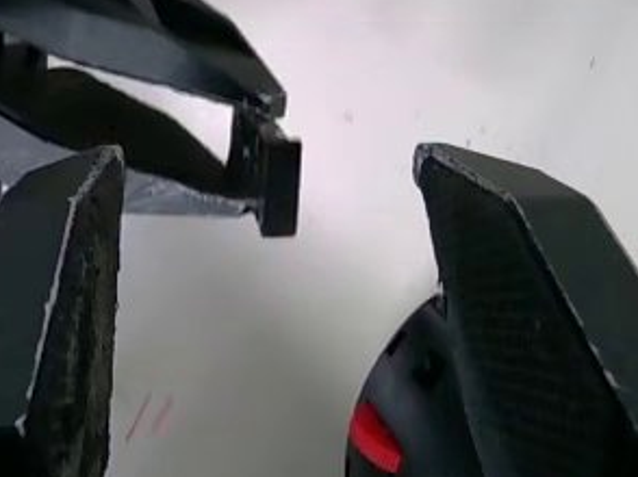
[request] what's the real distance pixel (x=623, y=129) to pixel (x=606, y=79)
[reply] 0.5 inches
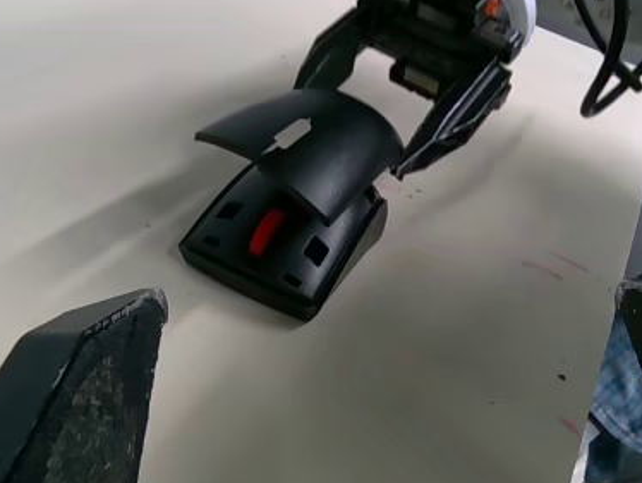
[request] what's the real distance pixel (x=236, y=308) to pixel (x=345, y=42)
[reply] 5.7 inches
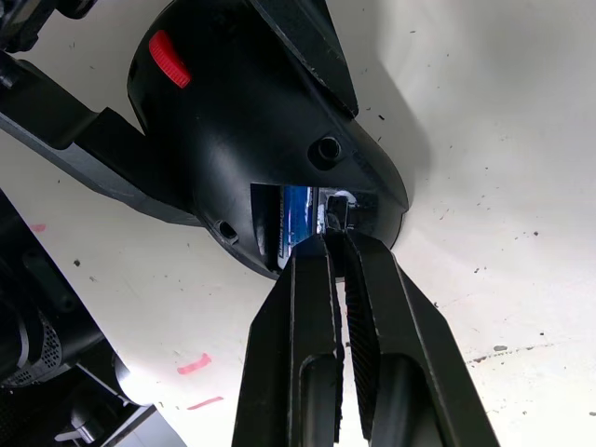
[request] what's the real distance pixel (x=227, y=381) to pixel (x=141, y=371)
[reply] 1.9 inches
